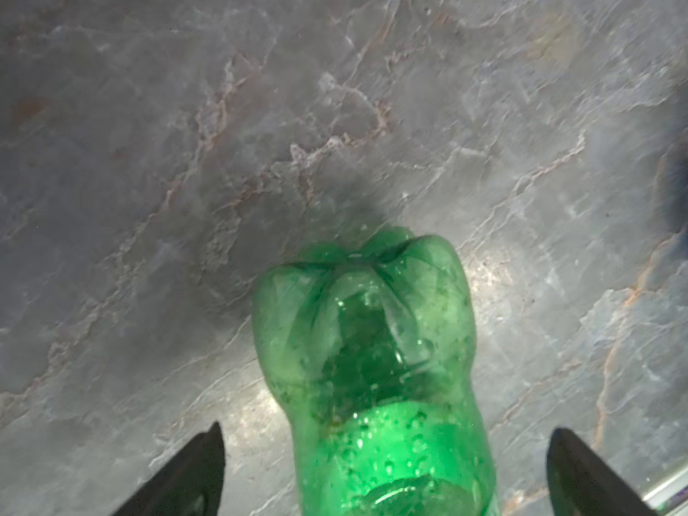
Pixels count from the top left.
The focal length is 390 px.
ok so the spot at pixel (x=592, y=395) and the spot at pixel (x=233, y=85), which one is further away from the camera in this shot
the spot at pixel (x=592, y=395)
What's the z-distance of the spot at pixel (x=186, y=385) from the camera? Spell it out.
fifteen centimetres
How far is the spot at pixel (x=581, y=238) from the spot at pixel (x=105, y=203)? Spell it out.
eighteen centimetres
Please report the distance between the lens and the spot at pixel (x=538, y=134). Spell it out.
fourteen centimetres
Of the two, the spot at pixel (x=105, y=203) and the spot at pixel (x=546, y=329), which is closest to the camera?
the spot at pixel (x=105, y=203)
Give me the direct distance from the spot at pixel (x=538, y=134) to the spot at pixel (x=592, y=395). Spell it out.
eleven centimetres
